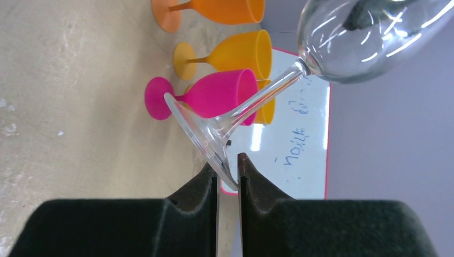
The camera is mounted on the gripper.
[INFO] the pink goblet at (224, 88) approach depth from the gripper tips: 16 centimeters
